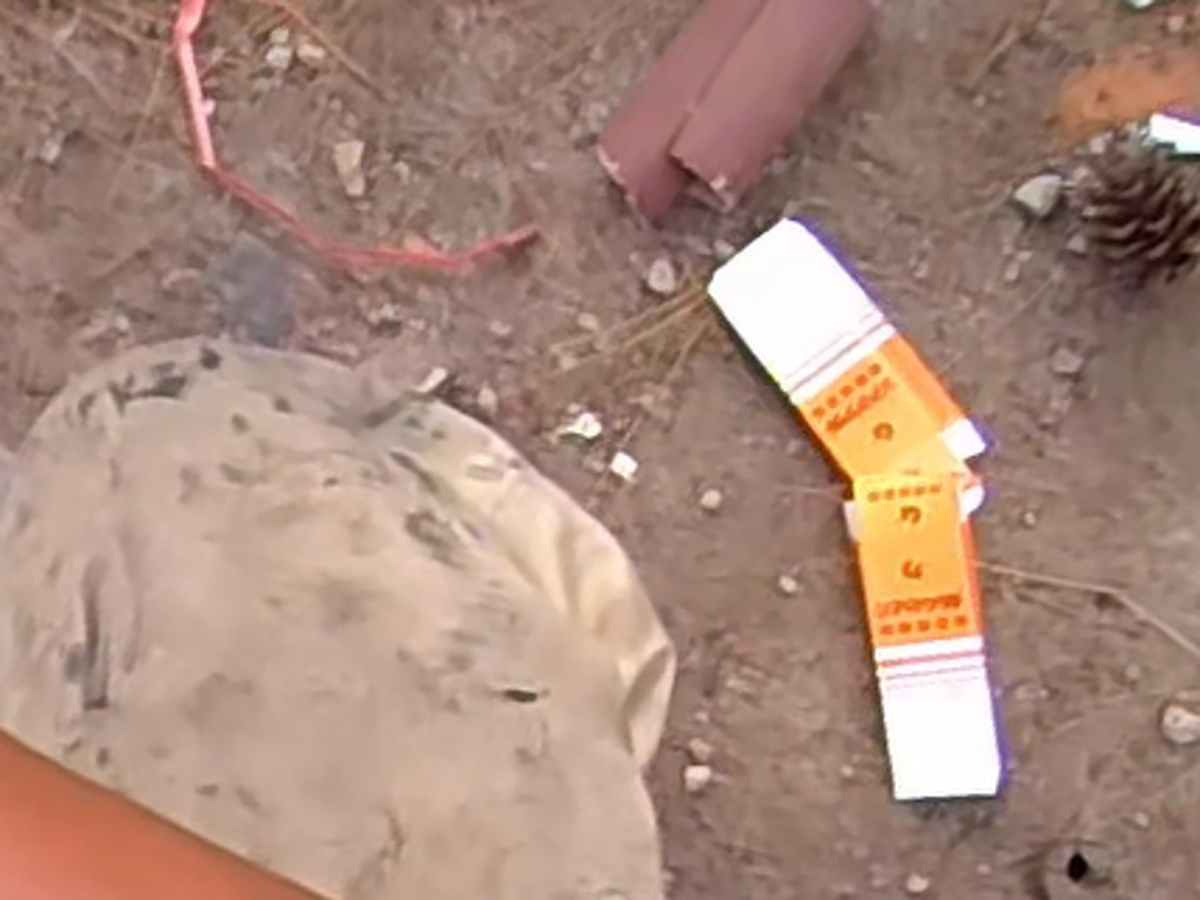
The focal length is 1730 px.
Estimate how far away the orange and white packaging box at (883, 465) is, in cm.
67.8
